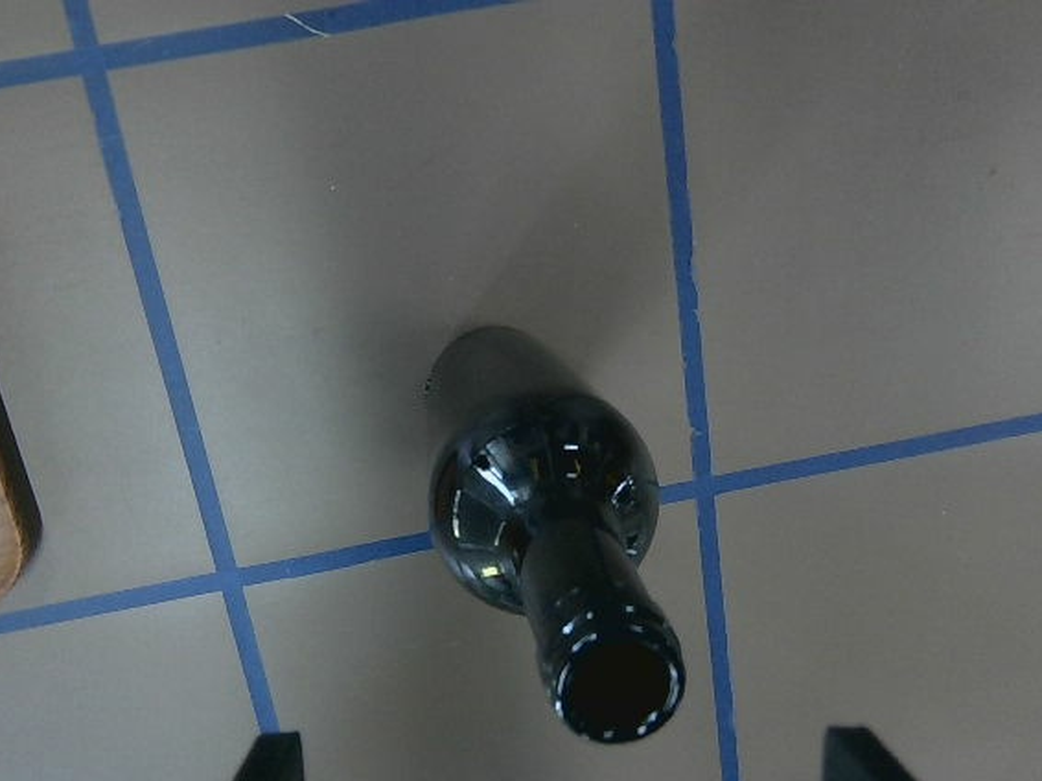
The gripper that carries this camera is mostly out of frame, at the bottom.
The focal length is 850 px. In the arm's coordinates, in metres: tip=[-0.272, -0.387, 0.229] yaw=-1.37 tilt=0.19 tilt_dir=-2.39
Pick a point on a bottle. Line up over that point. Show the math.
Bottle: pixel (545, 483)
Spot straight below the gripper: (537, 682)
Gap right in the picture ≈ 0.012 m
Gap up in the picture ≈ 0.023 m
Picture right, in the arm's axes = (cos(yaw), sin(yaw)) = (cos(-1.37), sin(-1.37)) = (0.199, -0.980)
Picture up, in the arm's axes = (-sin(yaw), cos(yaw)) = (0.980, 0.199)
Move = gap right · picture right + gap up · picture up = 0.012 · (0.199, -0.980) + 0.023 · (0.980, 0.199) = (0.025, -0.007) m
Goal = tip + move = (-0.272, -0.387) + (0.025, -0.007) = (-0.247, -0.394) m
Distance to move = √(0.025² + (-0.007)²) = 0.026 m
Lined up before moving (within 0.02 m)? 0.026 ≥ 0.02, so no
